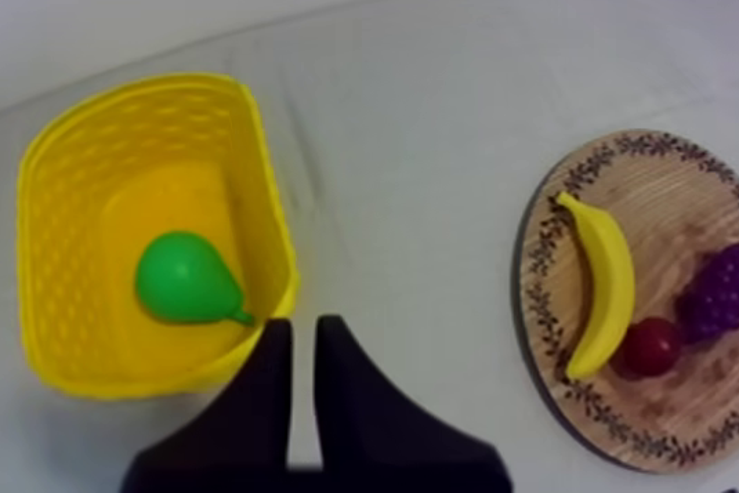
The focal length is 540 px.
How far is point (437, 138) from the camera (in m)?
0.481
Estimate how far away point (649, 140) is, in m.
0.437
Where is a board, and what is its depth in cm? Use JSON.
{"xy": [660, 408], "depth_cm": 35.7}
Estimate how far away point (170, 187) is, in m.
0.473
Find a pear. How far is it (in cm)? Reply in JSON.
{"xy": [185, 278], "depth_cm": 38.2}
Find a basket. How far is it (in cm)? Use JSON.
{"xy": [39, 250], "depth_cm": 37.3}
